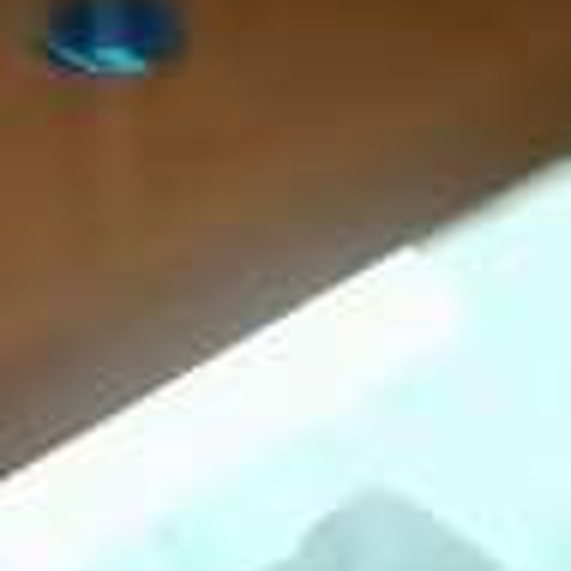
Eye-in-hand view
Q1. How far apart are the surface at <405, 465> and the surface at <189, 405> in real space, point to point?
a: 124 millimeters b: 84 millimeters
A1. a

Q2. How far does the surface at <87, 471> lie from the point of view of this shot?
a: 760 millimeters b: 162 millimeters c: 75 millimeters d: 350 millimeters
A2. a

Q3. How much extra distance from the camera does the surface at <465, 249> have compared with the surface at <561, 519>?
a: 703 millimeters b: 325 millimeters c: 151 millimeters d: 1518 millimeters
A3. c

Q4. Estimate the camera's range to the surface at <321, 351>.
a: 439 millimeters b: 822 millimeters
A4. b

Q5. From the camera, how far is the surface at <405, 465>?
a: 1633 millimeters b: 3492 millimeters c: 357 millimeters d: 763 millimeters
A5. d

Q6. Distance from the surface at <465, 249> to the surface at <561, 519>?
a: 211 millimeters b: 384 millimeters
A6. a

